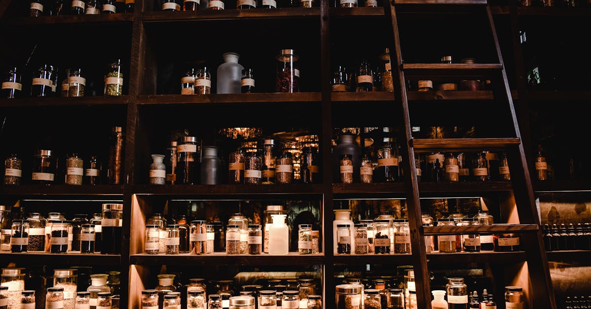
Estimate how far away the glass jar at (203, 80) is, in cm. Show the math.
Opposite edges: (203, 66), (202, 94)
Physical span: about 14.4 cm
Span in the image = sqrt((203 - 202)^2 + (94 - 66)^2) = 28 px
Focal length: about 410 px
Depth = focal length * physical span / span in the image = 410 * 14.4 / 28 = 210.9 cm
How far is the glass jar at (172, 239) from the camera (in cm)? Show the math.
Opposite edges: (172, 224), (172, 254)
Physical span: about 14.5 cm
Span in the image = 254 - 224 = 30 px
Depth = focal length * physical span / span in the image = 410 * 14.5 / 30 = 198.2 cm
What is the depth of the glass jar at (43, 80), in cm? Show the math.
Opposite edges: (44, 64), (44, 96)
Physical span: about 17.5 cm
Span in the image = 96 - 64 = 32 px
Depth = focal length * physical span / span in the image = 410 * 17.5 / 32 = 224.2 cm
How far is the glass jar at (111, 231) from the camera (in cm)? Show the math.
Opposite edges: (112, 203), (110, 254)
Physical span: about 24.7 cm
Span in the image = sqrt((112 - 110)^2 + (254 - 203)^2) = 51 px
Depth = focal length * physical span / span in the image = 410 * 24.7 / 51 = 198.6 cm
